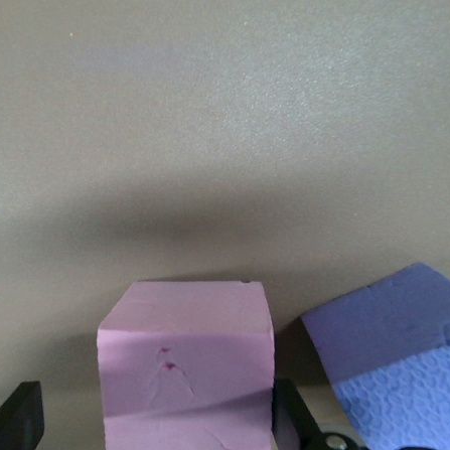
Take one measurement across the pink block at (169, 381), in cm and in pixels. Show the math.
Physical size ≈ 6.3 cm
Edges: (101, 381), (272, 381)
Size in pixels = 272 - 101 = 171 px
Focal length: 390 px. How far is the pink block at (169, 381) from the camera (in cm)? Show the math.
Depth = focal length × physical size / size in pixels = 390 × 6.3 / 171 = 14.4 cm
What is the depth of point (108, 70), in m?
0.176
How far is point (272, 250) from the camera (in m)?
0.184
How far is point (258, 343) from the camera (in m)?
0.136
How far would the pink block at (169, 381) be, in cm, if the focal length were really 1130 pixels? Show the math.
Depth = focal length × physical size / size in pixels = 1130 × 6.3 / 171 = 41.6 cm
